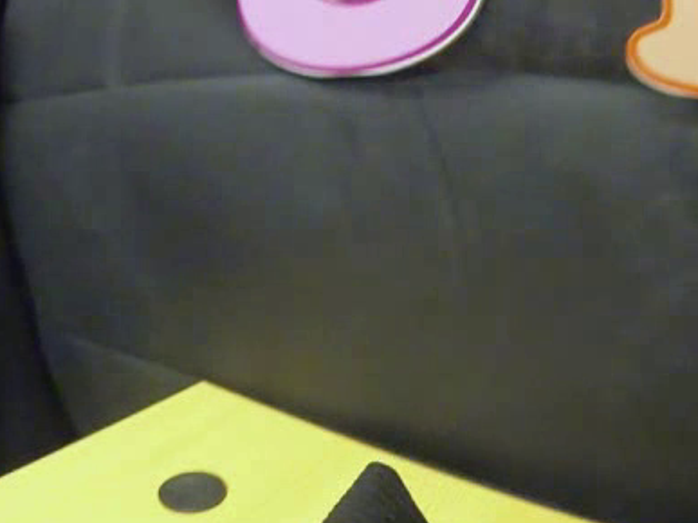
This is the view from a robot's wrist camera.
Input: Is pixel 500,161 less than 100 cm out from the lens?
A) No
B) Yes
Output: B)
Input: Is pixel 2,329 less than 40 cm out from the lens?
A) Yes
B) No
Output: B)
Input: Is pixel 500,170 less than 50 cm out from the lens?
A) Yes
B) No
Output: A)
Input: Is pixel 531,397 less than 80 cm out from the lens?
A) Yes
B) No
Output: A)
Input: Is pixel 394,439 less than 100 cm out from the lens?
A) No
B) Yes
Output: B)
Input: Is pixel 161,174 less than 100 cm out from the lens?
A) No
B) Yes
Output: B)
